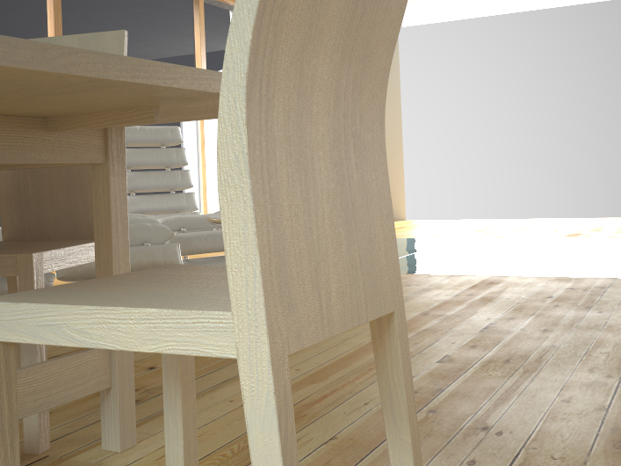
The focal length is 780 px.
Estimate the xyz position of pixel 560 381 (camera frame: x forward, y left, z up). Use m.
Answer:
(2.15, -0.68, -0.40)

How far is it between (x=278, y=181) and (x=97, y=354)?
3.23 feet

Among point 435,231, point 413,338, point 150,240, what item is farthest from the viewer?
point 435,231

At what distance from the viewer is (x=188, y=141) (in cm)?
723

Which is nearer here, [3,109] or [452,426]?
[3,109]

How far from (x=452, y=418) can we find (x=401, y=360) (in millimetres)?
834

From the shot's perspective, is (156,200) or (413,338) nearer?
(413,338)

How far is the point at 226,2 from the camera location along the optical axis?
779 cm

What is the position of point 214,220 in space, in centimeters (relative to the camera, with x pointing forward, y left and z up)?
(404, 49, 7)

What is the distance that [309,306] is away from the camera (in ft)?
2.94

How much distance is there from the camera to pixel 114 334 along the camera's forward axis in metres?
0.92

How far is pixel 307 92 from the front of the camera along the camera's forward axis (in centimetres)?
92

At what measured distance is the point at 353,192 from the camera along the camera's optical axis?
102cm

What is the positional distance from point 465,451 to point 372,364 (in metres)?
0.79

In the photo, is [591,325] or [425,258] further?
[425,258]

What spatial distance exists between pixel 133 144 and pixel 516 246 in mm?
2924

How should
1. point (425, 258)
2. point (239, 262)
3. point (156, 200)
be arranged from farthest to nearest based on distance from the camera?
1. point (425, 258)
2. point (156, 200)
3. point (239, 262)

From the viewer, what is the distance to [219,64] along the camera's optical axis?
7.68m

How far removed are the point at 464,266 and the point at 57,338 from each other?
4.03 meters

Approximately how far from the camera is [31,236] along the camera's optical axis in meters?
2.18

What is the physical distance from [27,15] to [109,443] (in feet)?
14.9

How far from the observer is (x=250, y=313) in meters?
0.83

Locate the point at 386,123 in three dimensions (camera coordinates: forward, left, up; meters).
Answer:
(9.88, -0.98, 1.40)
